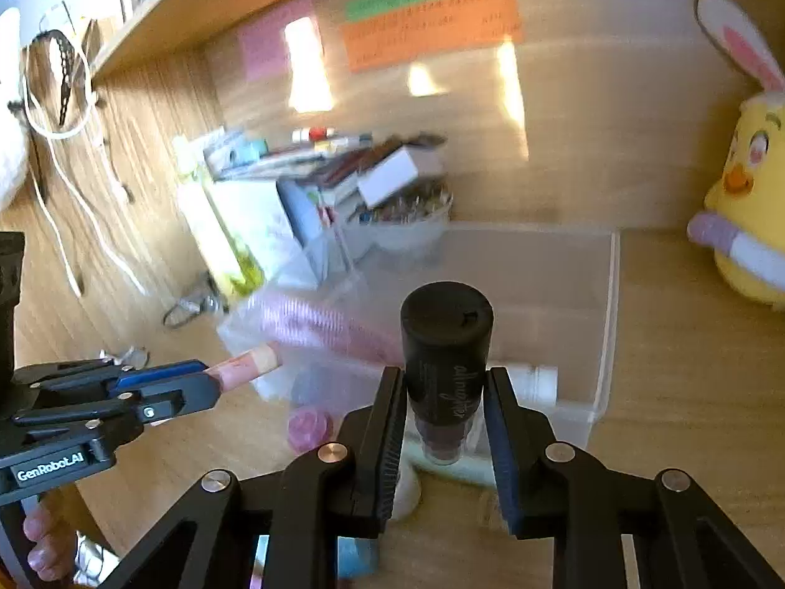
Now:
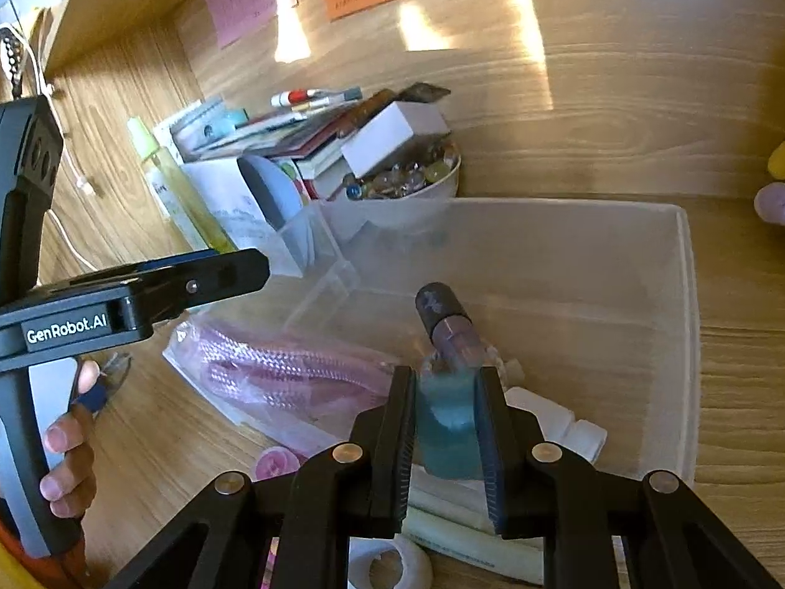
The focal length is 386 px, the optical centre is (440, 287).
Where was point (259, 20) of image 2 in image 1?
[286, 63]
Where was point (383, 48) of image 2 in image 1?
[394, 100]
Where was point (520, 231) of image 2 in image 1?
[499, 248]
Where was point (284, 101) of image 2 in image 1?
[304, 137]
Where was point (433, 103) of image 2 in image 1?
[433, 150]
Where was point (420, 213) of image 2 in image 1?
[418, 239]
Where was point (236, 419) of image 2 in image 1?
[265, 393]
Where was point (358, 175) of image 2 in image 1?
[370, 205]
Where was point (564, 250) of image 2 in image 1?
[532, 263]
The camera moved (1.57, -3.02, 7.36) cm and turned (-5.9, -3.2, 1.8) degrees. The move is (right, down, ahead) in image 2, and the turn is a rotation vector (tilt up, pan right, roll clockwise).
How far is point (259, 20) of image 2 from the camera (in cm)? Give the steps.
In image 1: (286, 63)
Lens distortion: too large to triangulate
Depth by eye ≈ 32.3 cm
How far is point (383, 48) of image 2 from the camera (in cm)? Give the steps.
In image 1: (394, 100)
Lens distortion: too large to triangulate
Depth by eye ≈ 31.3 cm
